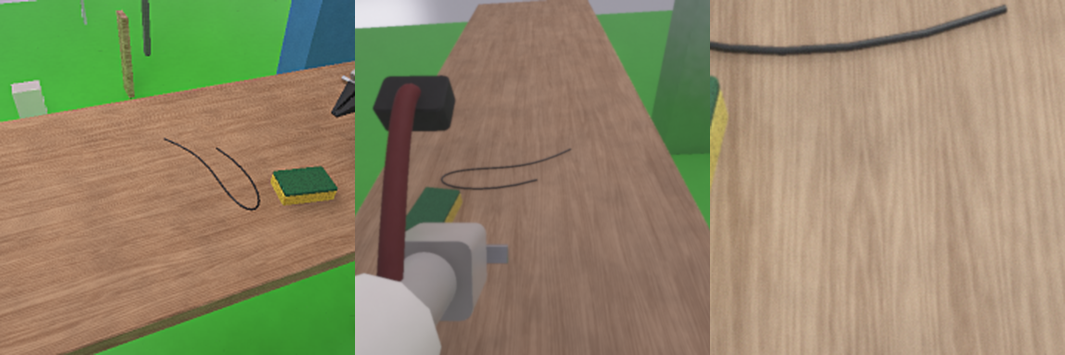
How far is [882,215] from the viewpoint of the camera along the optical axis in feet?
0.818

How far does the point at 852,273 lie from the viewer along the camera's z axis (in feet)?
0.780

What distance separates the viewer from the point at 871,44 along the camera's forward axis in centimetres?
28.0

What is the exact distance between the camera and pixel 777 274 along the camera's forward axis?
23.5 cm

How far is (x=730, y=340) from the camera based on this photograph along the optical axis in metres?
0.223

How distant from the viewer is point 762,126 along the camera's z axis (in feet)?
0.861

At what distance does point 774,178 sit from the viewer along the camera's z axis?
9.95 inches

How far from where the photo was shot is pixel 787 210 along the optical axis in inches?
9.72
